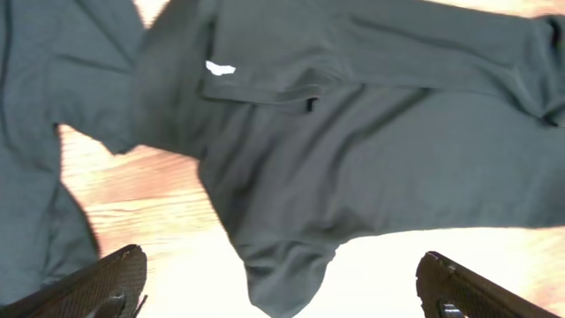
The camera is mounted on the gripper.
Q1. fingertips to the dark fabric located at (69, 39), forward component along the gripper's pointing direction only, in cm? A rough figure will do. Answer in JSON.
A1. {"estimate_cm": 24}

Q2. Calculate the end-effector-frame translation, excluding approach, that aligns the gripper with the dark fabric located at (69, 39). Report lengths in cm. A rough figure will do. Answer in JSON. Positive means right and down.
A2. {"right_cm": -21, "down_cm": -6}

